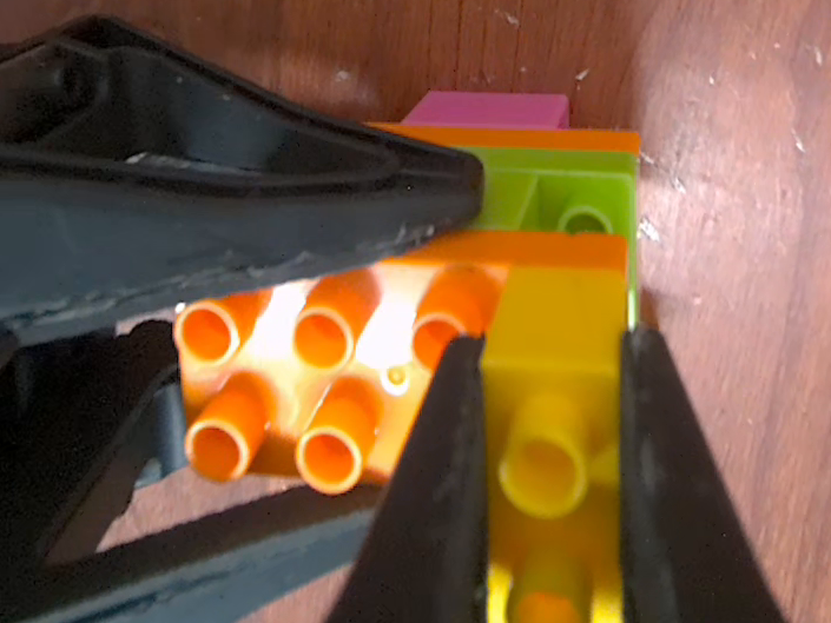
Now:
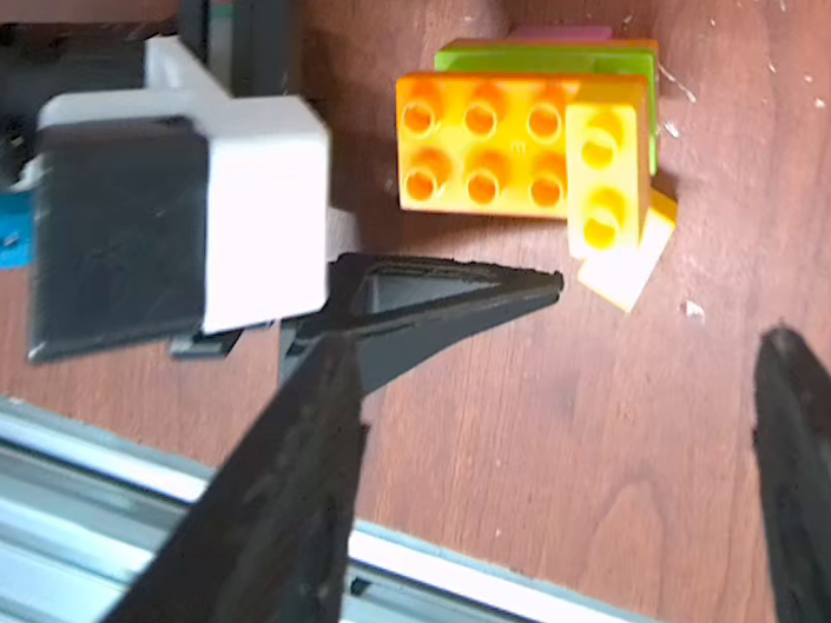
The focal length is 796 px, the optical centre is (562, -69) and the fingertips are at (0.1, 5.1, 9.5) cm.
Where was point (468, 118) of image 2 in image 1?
[301, 333]
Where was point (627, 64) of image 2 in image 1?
[590, 191]
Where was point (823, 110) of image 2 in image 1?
out of view
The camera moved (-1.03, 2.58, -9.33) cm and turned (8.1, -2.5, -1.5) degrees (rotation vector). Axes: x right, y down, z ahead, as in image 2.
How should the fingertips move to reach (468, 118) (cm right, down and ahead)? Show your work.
In image 1: (301, 333)
Lens distortion: small
Corrected for the turn = (301, 333) rotated by (-8.1, 2.5, 1.5) degrees = (306, 472)
Shift in y = 472 - 118 = 354 px
Pixels from centre = 472 - (-69) = 541 px
Depth = (focal length · move down - pixels from centre · move ahead) / shift = (796 · 2.58 - 541 · (-9.33)) / 354 = (2053.68 - (-5047.53)) / 354 = 7101.21 / 354 = 20.1 cm
Right of the camera ≈ -2.4 cm
Down from the camera ≈ 4.4 cm
Offset = (right, down, depth) - fingertips = (-2.4, 4.4, 20.1) - (0.1, 5.1, 9.5) = (-2.5, -0.7, 10.6) cm
If I closed now, would that point be between the fingertips? no
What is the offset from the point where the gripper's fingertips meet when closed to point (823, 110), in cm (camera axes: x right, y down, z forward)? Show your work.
In image 1: out of view, so can't triangulate
Depth by eye ≈ 24.6 cm
Right of the camera ≈ 8.1 cm
Down from the camera ≈ 5.2 cm
Offset = (right, down, depth) - fingertips = (8.1, 5.2, 24.6) - (0.1, 5.1, 9.5) = (8.0, 0.1, 15.1) cm
If I closed now, would that point be between the fingertips? no
